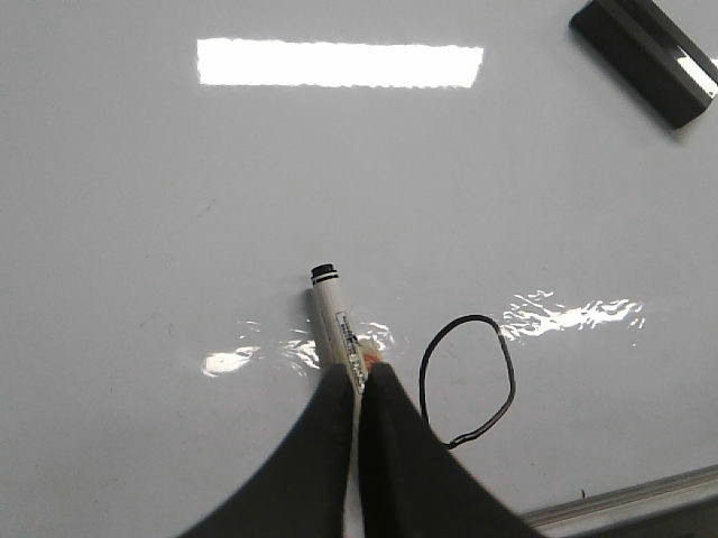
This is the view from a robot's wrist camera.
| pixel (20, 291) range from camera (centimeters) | 28.0 |
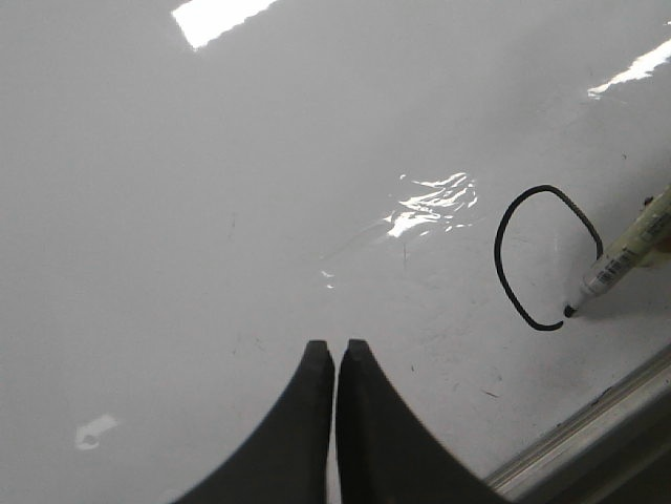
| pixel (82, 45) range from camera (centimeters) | 31.6 |
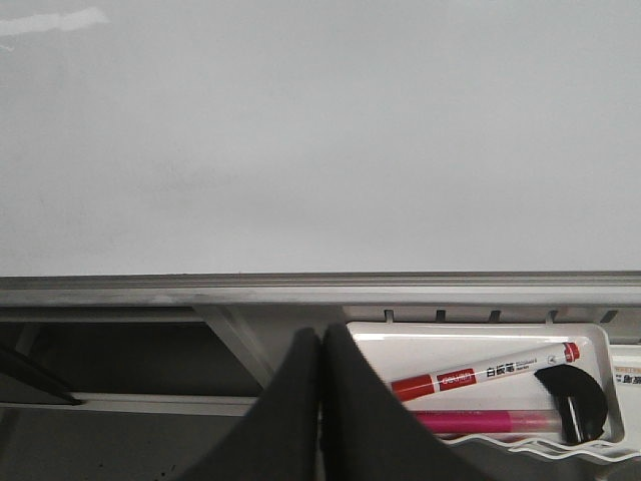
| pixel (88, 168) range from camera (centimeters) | 26.7 |
